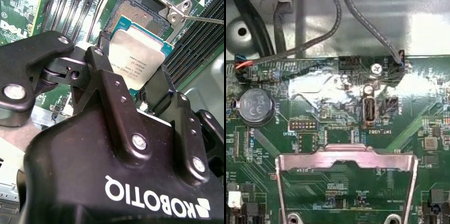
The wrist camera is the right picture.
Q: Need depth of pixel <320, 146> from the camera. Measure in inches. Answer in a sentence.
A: Pixel <320, 146> lies at roughly 8.3 in from the camera.
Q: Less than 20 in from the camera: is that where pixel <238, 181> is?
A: Yes.
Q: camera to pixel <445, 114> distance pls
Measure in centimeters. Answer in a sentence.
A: The distance between the lens and pixel <445, 114> is 21.5 cm.
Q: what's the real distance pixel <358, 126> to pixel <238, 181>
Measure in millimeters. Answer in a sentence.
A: The real-world distance between pixel <358, 126> and pixel <238, 181> is approximately 76 mm.
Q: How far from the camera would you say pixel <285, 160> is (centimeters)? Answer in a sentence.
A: Looking through the camera, pixel <285, 160> is about 15.6 cm away.
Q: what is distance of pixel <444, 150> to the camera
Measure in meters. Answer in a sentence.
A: In camera coordinates, pixel <444, 150> has a depth of 0.210 m.
